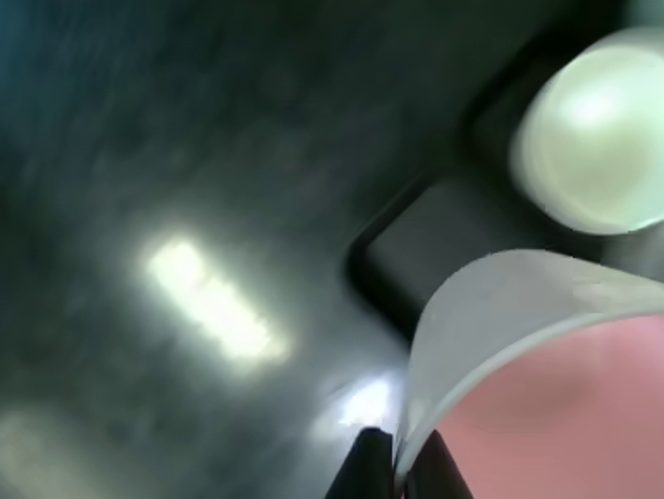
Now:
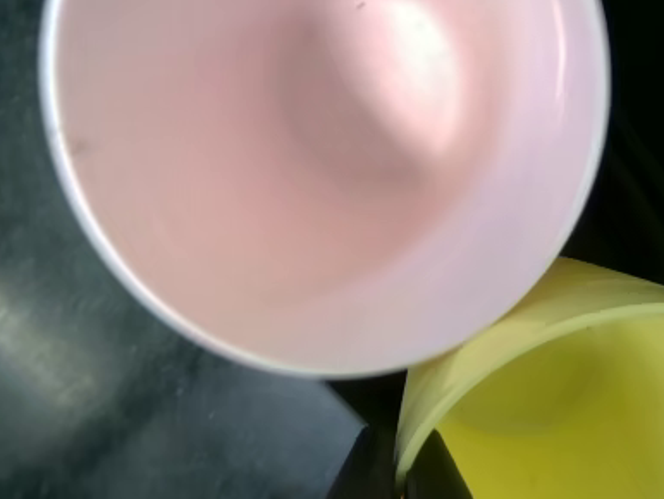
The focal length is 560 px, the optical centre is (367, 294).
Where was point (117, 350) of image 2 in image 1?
[304, 406]
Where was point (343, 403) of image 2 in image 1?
hidden
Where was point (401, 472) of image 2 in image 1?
on the gripper
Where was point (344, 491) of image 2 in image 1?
on the gripper
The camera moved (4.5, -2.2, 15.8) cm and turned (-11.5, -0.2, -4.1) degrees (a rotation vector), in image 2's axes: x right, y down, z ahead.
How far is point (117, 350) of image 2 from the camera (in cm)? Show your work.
Match in image 1: (304, 406)
Lens distortion: small
Without the rotation = (304, 406) rotated by (11.5, 0.2, 4.1) degrees = (303, 288)
Disparity in x = 303 - 117 = 186 px
Pixels from centre = 303 - 367 = -64 px
Depth = (focal length · move right - pixels from centre · move ahead) / disparity = (560 · 4.5 - (-64) · 15.8) / 186 = (2520 - (-1011.2)) / 186 = 3531.2 / 186 = 19.0 cm
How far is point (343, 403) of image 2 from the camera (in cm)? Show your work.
Match in image 1: hidden, so can't triangulate
Depth by eye ≈ 19.1 cm
